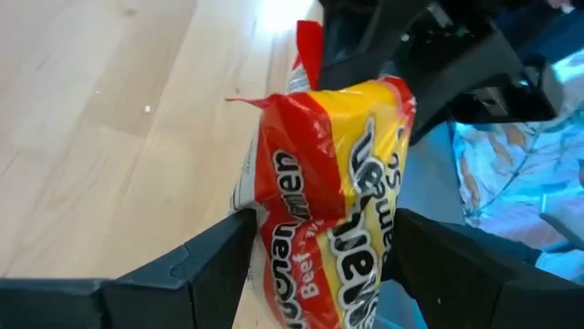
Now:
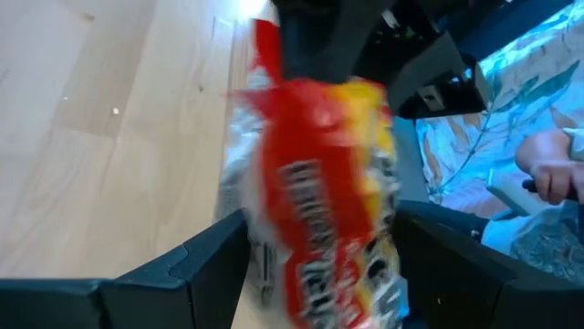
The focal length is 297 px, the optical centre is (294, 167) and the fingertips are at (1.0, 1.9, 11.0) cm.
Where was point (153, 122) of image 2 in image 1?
[185, 123]
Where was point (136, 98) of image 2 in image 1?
[169, 96]
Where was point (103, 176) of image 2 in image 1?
[128, 178]
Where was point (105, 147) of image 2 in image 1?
[133, 146]
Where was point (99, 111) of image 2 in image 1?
[130, 108]
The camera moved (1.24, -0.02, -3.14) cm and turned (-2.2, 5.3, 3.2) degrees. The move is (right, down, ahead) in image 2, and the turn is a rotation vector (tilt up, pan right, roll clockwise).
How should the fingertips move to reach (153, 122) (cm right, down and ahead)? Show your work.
Same point in image 1: (185, 123)
Lens distortion: small
Without the rotation = (185, 123) rotated by (2.2, -5.3, -3.2) degrees = (149, 117)
Disparity in y = 117 - 122 = -5 px, too small to triangulate
Depth ≈ 28.3 cm
Right of the camera ≈ -13.6 cm
Down from the camera ≈ -4.3 cm
From the fingertips = (right, down, depth) - fingertips = (-13.6, -4.3, 28.3) - (1.0, 1.9, 11.0) = (-14.6, -6.2, 17.3) cm
Between the fingers? no
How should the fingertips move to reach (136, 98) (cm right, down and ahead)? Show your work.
Same point in image 1: (169, 96)
Lens distortion: small
Without the rotation = (169, 96) rotated by (2.2, -5.3, -3.2) degrees = (129, 89)
Disparity in y = 89 - 98 = -9 px, too small to triangulate
Depth ≈ 28.3 cm
Right of the camera ≈ -15.3 cm
Down from the camera ≈ -6.7 cm
From the fingertips = (right, down, depth) - fingertips = (-15.3, -6.7, 28.3) - (1.0, 1.9, 11.0) = (-16.3, -8.6, 17.3) cm
Between the fingers? no
